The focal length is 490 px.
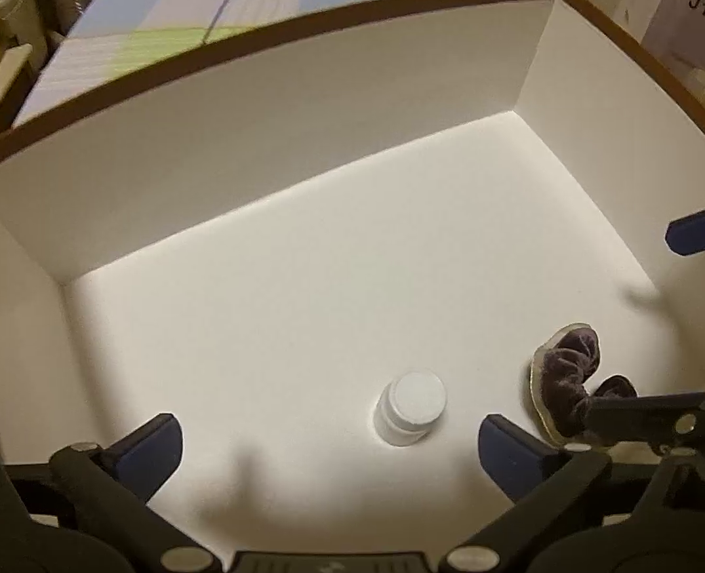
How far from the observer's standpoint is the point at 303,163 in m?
0.293

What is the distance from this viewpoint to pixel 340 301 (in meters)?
0.266

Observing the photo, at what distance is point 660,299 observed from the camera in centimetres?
26.8

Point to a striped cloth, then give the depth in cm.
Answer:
(183, 22), 38.6 cm

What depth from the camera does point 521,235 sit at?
0.289m

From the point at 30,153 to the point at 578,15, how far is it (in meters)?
0.302

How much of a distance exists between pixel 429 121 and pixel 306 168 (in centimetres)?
9.0

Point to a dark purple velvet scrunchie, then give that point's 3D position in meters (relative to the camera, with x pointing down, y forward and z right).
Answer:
[570, 373], at (0.040, 0.213, 0.103)

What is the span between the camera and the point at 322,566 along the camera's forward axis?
0.059 m

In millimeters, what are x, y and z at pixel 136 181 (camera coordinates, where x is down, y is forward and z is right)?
(-56, 235, -112)

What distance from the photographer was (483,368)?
0.252m

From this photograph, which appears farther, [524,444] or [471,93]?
[471,93]

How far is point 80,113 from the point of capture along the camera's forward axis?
184 mm

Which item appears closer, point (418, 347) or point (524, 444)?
point (524, 444)

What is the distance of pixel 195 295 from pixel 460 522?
18.4cm

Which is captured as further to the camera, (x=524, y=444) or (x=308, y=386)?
(x=308, y=386)

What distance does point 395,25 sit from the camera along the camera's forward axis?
232 mm

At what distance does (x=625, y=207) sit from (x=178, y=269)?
10.82 inches

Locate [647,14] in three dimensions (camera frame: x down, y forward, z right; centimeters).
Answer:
(-18.2, 24.5, 19.7)

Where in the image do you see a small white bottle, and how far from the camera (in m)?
[411,407], 0.198 m
